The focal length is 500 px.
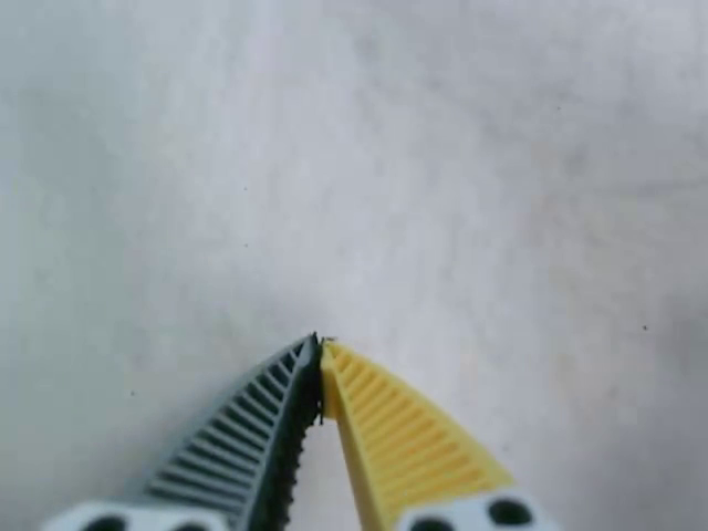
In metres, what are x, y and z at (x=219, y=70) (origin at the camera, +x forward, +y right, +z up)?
(0.165, -0.044, 0.065)

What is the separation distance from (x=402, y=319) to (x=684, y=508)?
0.301 feet

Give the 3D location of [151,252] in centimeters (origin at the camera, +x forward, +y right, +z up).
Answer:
(15.3, -6.2, 0.4)

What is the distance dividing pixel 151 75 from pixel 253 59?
34mm

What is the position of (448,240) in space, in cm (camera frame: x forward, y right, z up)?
(15.1, 2.9, 0.8)

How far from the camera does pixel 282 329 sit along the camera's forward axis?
0.148 meters

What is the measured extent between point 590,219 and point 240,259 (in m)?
0.107

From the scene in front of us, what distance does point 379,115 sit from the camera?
0.525ft

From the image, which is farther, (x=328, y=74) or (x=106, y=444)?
(x=328, y=74)

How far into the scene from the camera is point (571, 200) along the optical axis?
15.3 cm

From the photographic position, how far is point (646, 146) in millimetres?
155

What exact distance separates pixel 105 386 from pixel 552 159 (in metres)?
0.150

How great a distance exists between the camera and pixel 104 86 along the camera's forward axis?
0.541 feet

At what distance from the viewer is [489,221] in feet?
0.499

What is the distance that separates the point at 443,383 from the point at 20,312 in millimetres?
128

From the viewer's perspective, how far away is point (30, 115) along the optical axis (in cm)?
16.4

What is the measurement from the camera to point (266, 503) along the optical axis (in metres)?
0.080

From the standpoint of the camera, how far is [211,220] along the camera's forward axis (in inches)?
6.09

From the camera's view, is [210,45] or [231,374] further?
[210,45]

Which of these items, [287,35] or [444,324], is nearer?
[444,324]
